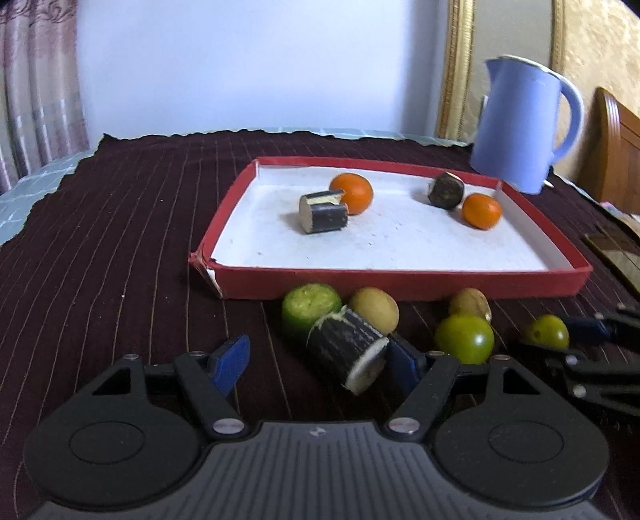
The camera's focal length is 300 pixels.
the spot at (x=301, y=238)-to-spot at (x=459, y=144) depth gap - 391 mm
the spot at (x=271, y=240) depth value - 244 mm
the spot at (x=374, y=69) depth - 712 mm
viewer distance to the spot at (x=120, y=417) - 54 mm
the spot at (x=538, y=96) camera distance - 325 mm
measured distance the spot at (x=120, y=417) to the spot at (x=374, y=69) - 914 mm
